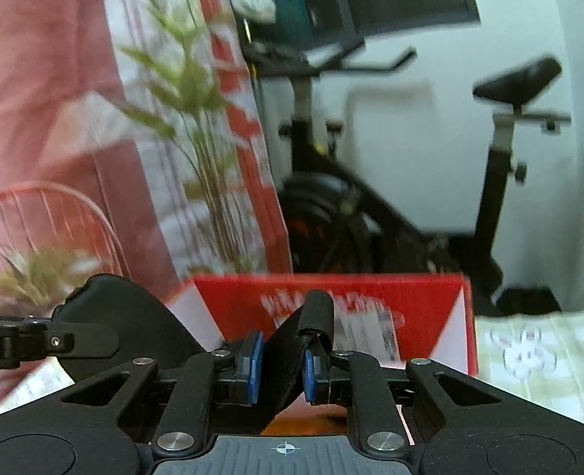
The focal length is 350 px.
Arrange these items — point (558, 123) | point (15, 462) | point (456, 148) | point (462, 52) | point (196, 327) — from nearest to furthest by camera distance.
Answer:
point (15, 462) < point (196, 327) < point (558, 123) < point (462, 52) < point (456, 148)

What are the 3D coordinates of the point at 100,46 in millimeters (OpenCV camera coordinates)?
(-409, -421, 611)

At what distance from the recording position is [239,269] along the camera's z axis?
0.984 meters

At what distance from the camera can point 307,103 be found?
1.030 m

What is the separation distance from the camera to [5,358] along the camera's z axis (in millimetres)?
102

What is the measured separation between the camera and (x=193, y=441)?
5.3 cm

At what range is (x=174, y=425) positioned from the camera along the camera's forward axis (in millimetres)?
58

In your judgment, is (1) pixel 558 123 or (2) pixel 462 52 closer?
(1) pixel 558 123

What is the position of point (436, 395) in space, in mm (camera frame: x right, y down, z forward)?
(33, 35, 70)

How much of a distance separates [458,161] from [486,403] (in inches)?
46.08

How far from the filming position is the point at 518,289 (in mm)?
1065

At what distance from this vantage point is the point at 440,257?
759mm

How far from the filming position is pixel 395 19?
111.7 centimetres

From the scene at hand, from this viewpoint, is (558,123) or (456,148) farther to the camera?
(456,148)

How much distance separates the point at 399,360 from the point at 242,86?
2.785 feet

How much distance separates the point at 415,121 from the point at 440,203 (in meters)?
0.297

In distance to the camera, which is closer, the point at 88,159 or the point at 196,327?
the point at 196,327

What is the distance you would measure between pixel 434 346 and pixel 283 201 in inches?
35.77

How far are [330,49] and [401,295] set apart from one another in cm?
120.9

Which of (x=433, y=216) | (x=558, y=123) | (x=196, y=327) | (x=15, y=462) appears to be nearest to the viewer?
(x=15, y=462)

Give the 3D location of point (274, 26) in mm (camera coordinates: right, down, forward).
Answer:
(-73, -964, 1423)

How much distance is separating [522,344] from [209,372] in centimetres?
42.2

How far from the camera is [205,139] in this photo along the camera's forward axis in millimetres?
864
